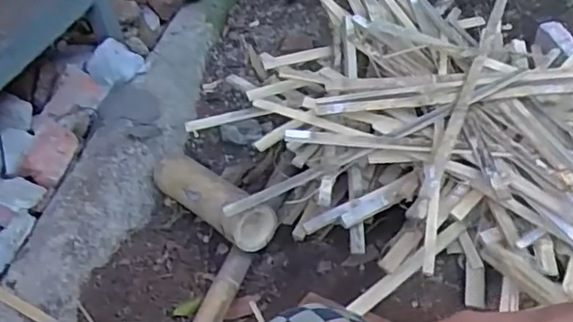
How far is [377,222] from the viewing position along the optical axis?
3.327ft

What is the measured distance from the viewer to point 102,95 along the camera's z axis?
1268 millimetres

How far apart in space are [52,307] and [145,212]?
26.1 cm

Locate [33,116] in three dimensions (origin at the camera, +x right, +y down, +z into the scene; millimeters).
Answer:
(-550, -97, 1282)

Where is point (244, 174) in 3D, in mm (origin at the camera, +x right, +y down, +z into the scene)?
(-81, 25, 1139)

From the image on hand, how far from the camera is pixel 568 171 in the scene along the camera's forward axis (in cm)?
81.8

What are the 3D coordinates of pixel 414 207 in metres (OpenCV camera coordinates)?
(0.191, 0.069, 0.876)

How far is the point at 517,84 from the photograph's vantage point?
35.50 inches

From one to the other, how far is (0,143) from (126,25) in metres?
0.449

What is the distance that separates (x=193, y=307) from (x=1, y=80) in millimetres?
529

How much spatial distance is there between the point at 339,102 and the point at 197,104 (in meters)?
0.487

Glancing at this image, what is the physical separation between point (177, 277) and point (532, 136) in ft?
1.977

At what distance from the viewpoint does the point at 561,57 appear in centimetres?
107.3

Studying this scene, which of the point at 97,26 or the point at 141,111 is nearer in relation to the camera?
the point at 141,111

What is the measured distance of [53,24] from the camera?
1.164 m

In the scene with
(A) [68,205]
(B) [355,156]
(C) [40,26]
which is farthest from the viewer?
(C) [40,26]

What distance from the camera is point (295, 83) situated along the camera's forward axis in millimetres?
1079

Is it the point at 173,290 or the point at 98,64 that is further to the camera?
the point at 98,64

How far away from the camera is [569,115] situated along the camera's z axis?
1.084 metres

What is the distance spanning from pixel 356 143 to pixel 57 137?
65.0 cm

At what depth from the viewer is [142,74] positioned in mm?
1326

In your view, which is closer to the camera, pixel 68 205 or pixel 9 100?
pixel 68 205

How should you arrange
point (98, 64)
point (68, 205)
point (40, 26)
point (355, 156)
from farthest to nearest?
point (98, 64), point (40, 26), point (68, 205), point (355, 156)
